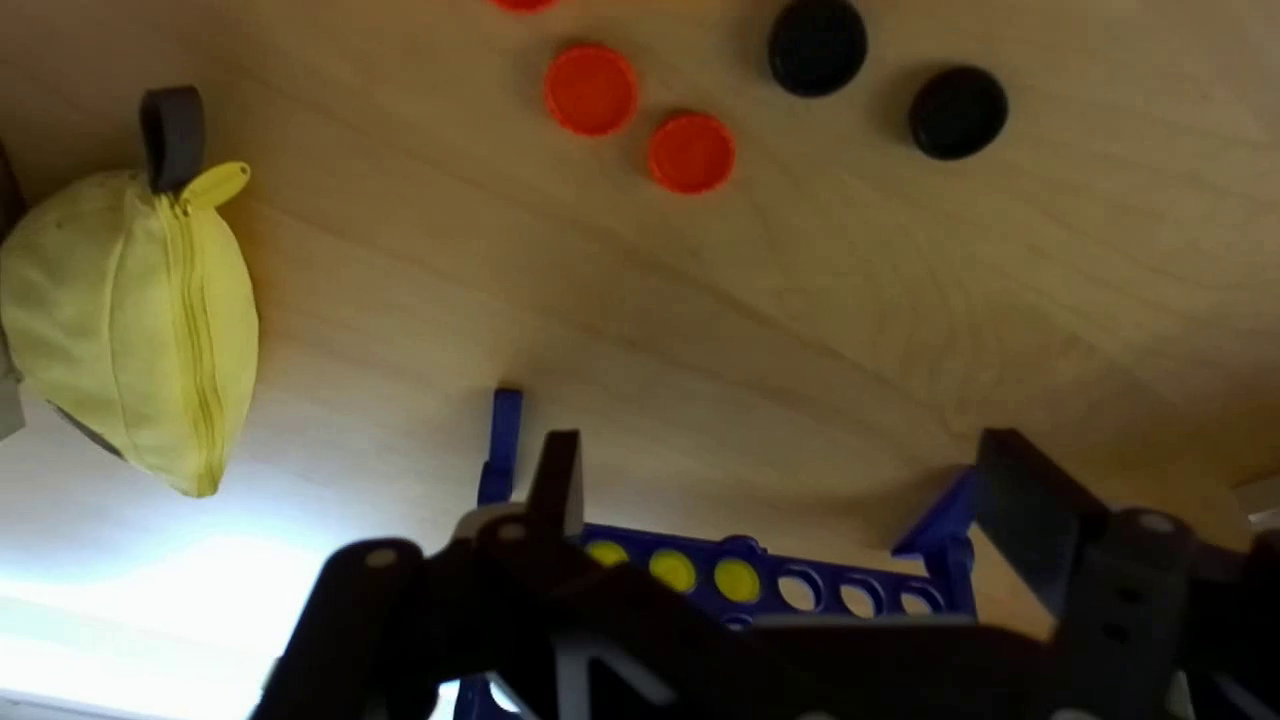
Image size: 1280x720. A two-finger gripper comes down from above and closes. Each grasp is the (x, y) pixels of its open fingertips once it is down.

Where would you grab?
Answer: [[471, 422], [539, 433]]

